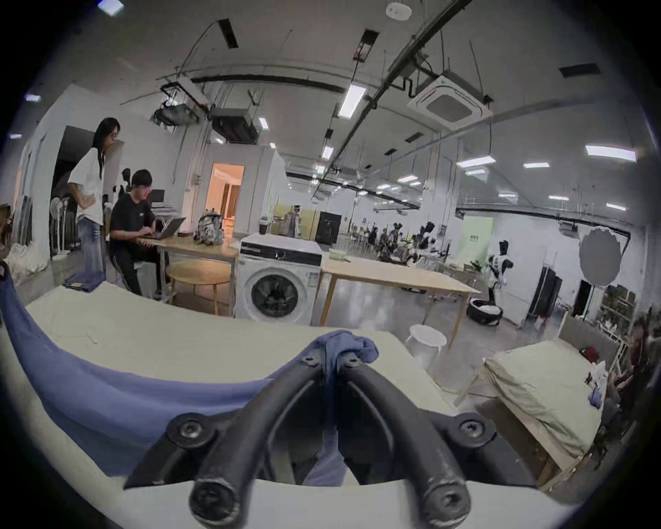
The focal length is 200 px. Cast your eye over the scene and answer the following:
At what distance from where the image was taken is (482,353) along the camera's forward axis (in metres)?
1.847

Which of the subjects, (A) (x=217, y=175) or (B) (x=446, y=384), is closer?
(B) (x=446, y=384)

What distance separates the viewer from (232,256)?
128.6 centimetres

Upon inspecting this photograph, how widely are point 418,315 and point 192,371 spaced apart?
3.171m

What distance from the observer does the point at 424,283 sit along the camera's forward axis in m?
1.604

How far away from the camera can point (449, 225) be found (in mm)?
5809

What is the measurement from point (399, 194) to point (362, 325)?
278.92 inches

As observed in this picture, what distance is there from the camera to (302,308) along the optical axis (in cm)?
144.9

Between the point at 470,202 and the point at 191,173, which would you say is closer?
the point at 191,173

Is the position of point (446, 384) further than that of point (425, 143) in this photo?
No

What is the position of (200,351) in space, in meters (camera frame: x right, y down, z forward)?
(-0.470, 0.315, 0.565)

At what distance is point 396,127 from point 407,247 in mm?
4473

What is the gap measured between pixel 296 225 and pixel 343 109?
11.269ft

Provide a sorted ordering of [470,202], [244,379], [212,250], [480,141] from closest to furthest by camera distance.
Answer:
[244,379] → [212,250] → [480,141] → [470,202]

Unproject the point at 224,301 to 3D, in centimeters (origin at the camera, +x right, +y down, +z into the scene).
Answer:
(-120.9, 41.9, 201.6)

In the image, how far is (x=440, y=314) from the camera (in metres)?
3.015

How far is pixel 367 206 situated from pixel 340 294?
5.494 meters

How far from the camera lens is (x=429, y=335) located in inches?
51.06

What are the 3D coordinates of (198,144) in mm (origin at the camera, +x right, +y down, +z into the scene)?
(-4016, -3665, 4327)

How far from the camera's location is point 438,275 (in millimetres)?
2281

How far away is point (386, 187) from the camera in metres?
8.089

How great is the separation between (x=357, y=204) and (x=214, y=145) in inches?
230.56

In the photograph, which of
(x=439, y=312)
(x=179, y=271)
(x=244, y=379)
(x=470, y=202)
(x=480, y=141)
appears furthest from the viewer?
(x=470, y=202)
